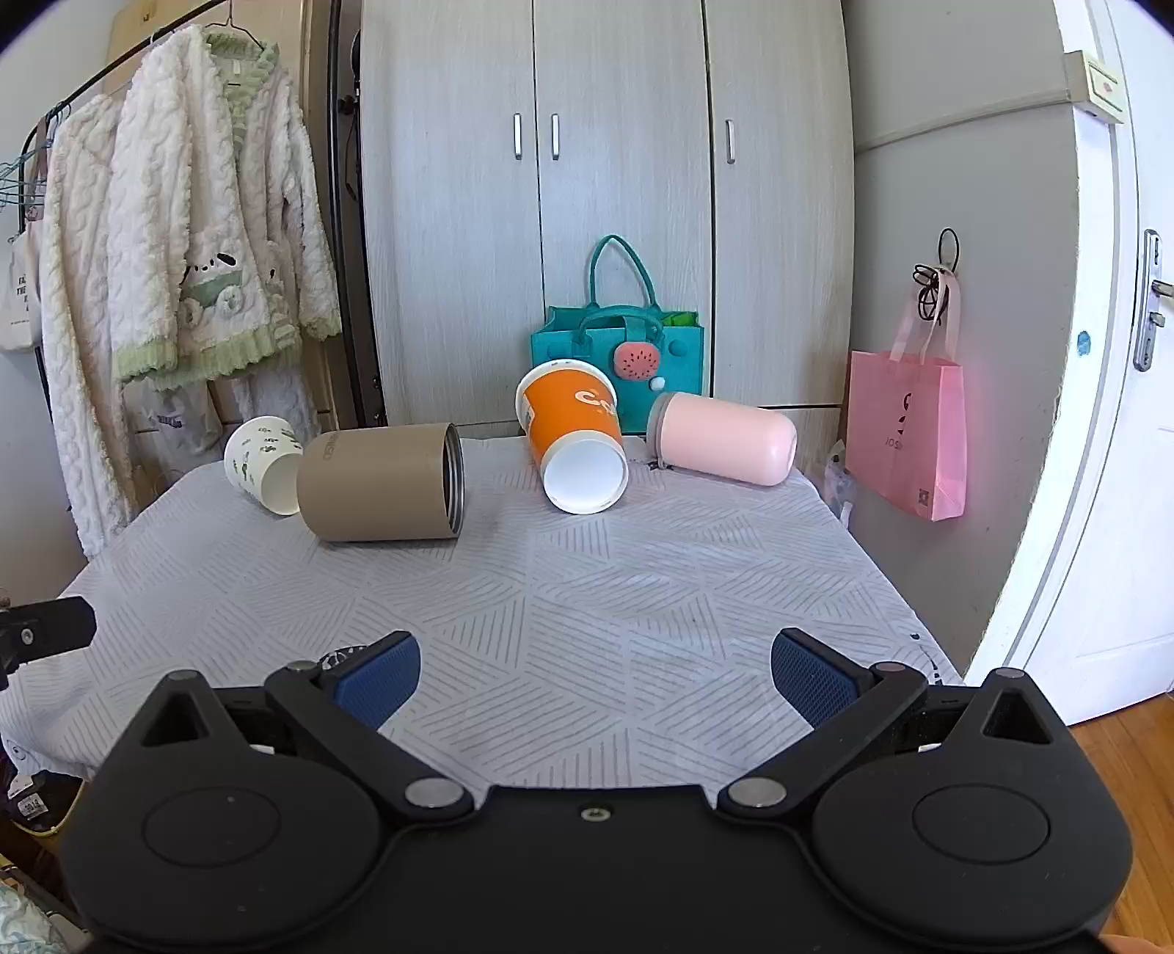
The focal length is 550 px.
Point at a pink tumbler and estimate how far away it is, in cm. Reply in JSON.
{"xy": [723, 439], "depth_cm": 40.1}
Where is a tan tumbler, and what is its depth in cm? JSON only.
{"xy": [382, 484], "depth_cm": 30.4}
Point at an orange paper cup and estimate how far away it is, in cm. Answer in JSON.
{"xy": [574, 437], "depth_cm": 35.0}
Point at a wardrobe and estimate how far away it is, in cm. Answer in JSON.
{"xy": [610, 183], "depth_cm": 90.9}
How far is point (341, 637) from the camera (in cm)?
25.6
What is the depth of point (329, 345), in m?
1.099
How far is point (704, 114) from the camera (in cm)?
85.4
